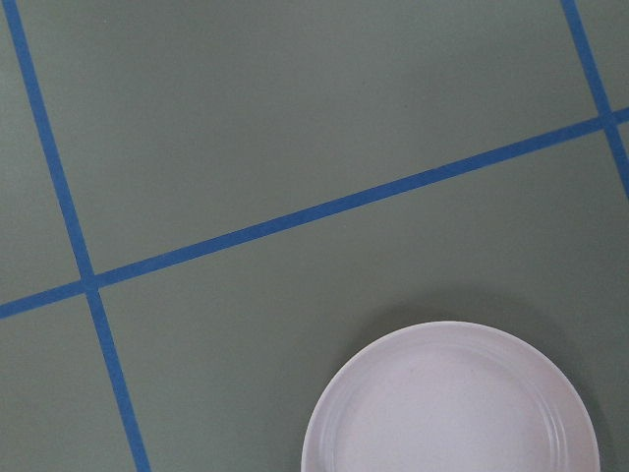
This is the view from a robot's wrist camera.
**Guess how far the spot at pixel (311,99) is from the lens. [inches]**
13.5

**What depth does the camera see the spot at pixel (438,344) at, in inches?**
12.8

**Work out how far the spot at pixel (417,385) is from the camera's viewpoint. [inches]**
13.0

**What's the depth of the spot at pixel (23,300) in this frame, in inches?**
13.6

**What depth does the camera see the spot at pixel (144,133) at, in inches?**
13.6

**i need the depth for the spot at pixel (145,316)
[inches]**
13.5

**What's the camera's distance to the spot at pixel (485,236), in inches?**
13.3

